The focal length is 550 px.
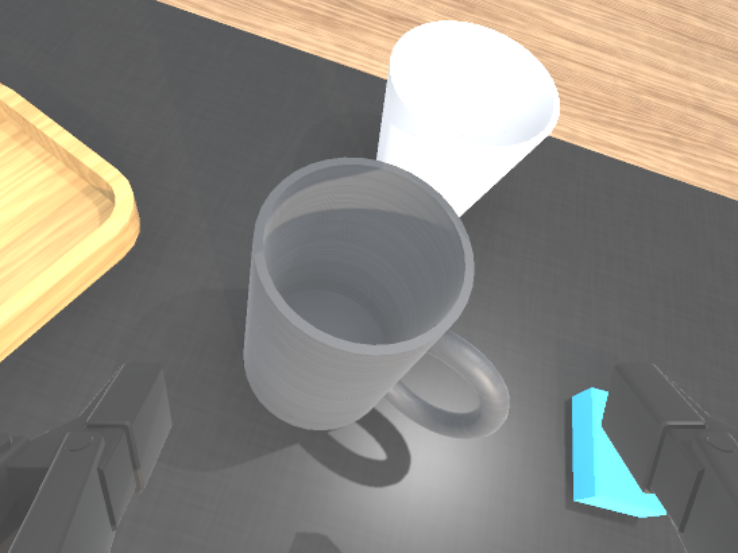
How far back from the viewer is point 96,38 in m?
0.313

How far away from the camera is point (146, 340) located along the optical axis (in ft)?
0.790

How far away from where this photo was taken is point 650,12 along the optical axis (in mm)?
1837

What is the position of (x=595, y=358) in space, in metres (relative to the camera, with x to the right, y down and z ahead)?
(0.117, 0.042, 0.291)

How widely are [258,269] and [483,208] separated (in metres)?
0.195

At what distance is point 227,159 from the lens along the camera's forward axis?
295mm

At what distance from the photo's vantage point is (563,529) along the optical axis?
247 mm

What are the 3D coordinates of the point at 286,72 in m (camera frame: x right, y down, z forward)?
(-0.052, -0.128, 0.335)

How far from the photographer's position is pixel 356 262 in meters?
0.240

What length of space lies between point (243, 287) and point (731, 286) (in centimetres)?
28.5

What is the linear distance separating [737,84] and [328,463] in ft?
6.663

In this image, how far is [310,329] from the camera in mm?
152

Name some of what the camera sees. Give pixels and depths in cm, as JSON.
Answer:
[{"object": "block", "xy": [603, 463], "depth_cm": 24.5}, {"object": "cup", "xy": [464, 103], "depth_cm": 29.7}, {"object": "mug", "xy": [360, 287], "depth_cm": 25.6}]

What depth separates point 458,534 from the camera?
9.27 inches

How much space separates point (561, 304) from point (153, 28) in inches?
11.50
